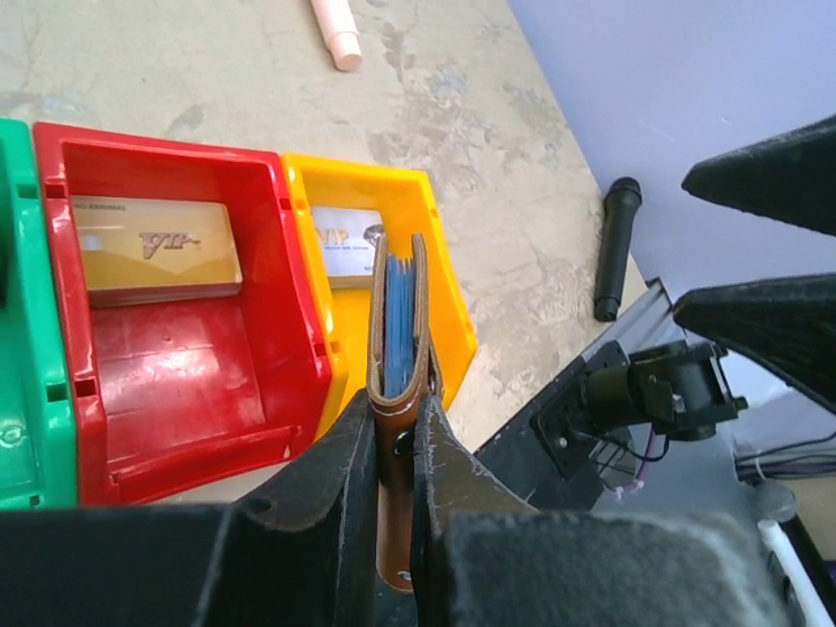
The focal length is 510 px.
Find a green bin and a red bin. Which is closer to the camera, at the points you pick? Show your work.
Green bin: at (35, 408), depth ≈ 21.2 cm
Red bin: at (196, 392), depth ≈ 30.8 cm
Compare the depths: 21.2 < 30.8
Answer: green bin
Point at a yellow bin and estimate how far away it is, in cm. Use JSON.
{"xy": [396, 192], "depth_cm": 38.1}
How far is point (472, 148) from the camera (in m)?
0.56
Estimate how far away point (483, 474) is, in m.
0.09
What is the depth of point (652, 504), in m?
0.57
